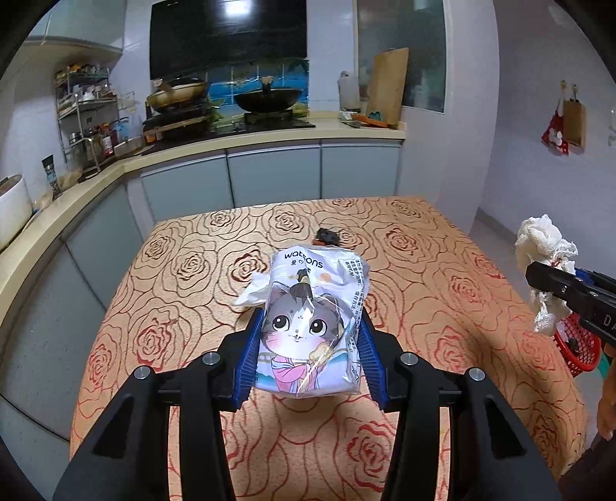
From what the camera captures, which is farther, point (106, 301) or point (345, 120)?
point (345, 120)

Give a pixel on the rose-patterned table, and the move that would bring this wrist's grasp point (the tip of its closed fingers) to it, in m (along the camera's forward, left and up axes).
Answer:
(185, 278), offset (0.194, 0.184, 0.002)

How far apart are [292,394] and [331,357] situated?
2.3 cm

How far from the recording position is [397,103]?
81.5 centimetres

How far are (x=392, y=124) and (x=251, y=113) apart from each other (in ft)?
2.118

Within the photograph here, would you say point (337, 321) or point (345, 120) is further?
point (345, 120)

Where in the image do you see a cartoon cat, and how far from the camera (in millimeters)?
(314, 324), 97 millimeters

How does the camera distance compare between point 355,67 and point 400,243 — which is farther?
point 355,67

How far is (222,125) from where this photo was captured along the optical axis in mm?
1047

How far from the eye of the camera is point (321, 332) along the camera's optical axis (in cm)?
9.6

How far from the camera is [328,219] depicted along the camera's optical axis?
1.483 ft

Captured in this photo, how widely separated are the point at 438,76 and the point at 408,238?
70.9cm

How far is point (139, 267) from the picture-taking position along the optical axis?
0.343 m

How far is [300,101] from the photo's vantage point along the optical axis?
1.170 m

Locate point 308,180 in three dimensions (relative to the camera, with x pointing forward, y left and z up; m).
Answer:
(0.919, -0.004, 0.303)

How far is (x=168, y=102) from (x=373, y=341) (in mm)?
1116

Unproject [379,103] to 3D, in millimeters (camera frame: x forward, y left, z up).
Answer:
(913, -338, 718)

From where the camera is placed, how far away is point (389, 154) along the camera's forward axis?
3.061ft

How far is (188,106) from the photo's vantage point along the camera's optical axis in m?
0.771
